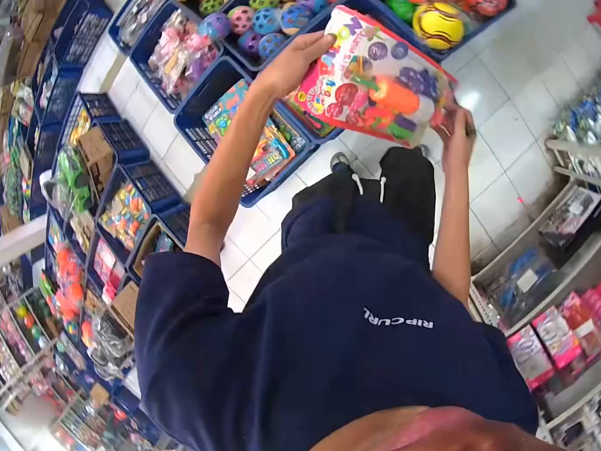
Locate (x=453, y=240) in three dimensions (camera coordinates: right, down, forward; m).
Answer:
(0.246, 0.026, 0.384)

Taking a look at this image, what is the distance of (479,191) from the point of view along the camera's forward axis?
1.208 metres

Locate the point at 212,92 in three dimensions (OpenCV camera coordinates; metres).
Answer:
(-0.455, -0.645, 1.162)

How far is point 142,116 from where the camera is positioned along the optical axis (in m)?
1.542

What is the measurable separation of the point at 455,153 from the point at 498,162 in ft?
3.552

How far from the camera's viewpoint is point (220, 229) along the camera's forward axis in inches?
15.31

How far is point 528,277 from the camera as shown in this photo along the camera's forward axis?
2.989 feet

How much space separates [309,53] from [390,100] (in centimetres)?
15.3

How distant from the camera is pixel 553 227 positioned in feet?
2.797

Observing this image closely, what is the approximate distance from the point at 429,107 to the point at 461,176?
0.433 ft

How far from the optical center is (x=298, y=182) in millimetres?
1444

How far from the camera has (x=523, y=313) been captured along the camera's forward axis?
900 millimetres

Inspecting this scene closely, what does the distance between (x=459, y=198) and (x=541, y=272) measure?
3.387 ft

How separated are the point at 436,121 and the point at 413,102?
0.080 metres

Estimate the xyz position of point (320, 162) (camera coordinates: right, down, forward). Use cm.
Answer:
(10.7, -34.3, 143.9)

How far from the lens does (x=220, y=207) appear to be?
14.90 inches

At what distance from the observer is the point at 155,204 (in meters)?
1.403

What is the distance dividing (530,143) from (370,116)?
127.0 centimetres
